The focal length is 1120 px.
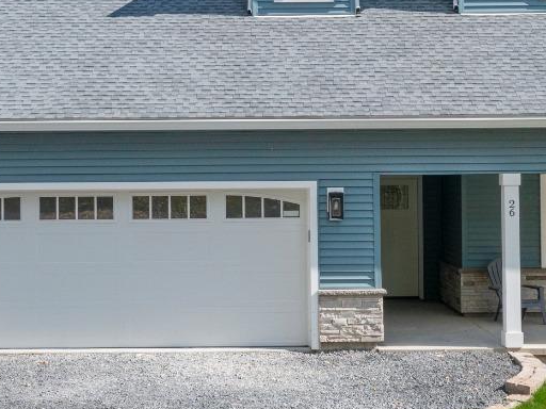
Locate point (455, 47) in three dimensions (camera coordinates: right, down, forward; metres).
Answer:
(2.28, -1.96, 13.75)

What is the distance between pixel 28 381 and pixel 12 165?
2.67m

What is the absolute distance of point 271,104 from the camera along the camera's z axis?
12.6m

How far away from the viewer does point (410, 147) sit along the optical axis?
12.6 meters

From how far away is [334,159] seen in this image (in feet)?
41.9

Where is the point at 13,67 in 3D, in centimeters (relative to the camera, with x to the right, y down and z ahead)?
(-306, -164, 1370)

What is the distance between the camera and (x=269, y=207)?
13074mm

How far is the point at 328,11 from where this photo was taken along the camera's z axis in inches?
576

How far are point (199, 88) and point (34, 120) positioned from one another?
6.05 feet

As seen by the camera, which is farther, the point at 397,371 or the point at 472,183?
the point at 472,183

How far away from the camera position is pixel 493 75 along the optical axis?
42.7 feet

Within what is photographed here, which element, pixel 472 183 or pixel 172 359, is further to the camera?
pixel 472 183

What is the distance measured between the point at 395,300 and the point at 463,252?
1.93 metres

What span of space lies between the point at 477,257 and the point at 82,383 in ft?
19.7

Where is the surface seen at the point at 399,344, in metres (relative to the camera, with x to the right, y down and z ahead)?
(1.47, 1.61, 13.00)

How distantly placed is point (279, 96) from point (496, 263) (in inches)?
146

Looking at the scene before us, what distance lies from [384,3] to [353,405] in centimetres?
664

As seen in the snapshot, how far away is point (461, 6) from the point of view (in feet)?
47.7

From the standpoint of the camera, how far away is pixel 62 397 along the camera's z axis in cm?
1063

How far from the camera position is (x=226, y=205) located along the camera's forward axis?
515 inches
